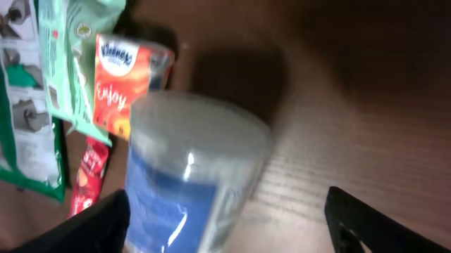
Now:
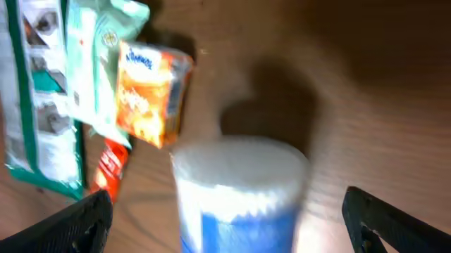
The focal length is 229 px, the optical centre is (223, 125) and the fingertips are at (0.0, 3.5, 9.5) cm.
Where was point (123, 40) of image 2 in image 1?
[99, 32]
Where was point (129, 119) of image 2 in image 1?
[106, 116]
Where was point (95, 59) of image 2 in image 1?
[69, 52]
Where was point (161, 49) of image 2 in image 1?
[139, 42]
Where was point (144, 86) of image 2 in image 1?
[120, 82]
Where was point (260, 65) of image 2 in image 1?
[242, 61]
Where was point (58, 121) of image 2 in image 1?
[34, 118]
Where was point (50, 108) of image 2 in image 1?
[25, 103]
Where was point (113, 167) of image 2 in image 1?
[93, 166]
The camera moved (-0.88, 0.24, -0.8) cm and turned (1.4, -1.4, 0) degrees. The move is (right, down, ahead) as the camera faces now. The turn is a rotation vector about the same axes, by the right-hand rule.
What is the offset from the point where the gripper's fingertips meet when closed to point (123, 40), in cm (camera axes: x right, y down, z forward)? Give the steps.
Same point in image 1: (99, 32)
Lens distortion: small
With the camera's turn undone = (99, 32) rotated by (-1.4, 1.4, 0) degrees = (107, 40)
Parallax in x = 107 - 123 = -16 px
Pixels from centre = 107 - 223 = -116 px
Depth = (focal length * move right - pixels from centre * move ahead) / parallax = (229 * (-0.88) - (-116) * (-0.8)) / (-16) = (-201.52 - 92.8) / (-16) = -294.32 / (-16) = 18.4 cm
Right of the camera = (x - centre x) * depth / focal length = (123 - 223) * 18.4 / 229 = -8.0 cm
Down from the camera = (y - centre y) * depth / focal length = (40 - 125) * 18.4 / 229 = -6.8 cm
Offset = (right, down, depth) - fingertips = (-8.0, -6.8, 18.4) - (0.0, 3.5, 9.5) = (-8.0, -10.3, 8.9) cm
Between the fingers? no
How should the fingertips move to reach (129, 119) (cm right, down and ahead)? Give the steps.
Same point in image 1: (106, 116)
Lens distortion: small
With the camera's turn undone = (106, 116) rotated by (-1.4, 1.4, 0) degrees = (113, 122)
Parallax in x = 113 - 129 = -16 px
Pixels from centre = 113 - 223 = -110 px
Depth = (focal length * move right - pixels from centre * move ahead) / parallax = (229 * (-0.88) - (-110) * (-0.8)) / (-16) = (-201.52 - 88) / (-16) = -289.52 / (-16) = 18.1 cm
Right of the camera = (x - centre x) * depth / focal length = (129 - 223) * 18.1 / 229 = -7.4 cm
Down from the camera = (y - centre y) * depth / focal length = (119 - 125) * 18.1 / 229 = -0.5 cm
Offset = (right, down, depth) - fingertips = (-7.4, -0.5, 18.1) - (0.0, 3.5, 9.5) = (-7.4, -4.0, 8.6) cm
Between the fingers? no
